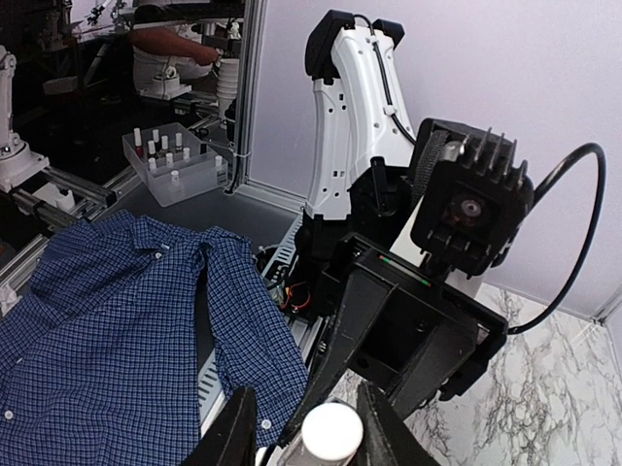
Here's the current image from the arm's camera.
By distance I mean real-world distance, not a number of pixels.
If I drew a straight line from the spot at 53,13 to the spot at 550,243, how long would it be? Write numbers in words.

three hundred forty-nine centimetres

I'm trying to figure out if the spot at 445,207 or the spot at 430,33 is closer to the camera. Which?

the spot at 445,207

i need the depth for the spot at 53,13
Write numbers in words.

one hundred eighty-seven centimetres

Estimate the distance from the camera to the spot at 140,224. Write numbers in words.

fifty-seven centimetres

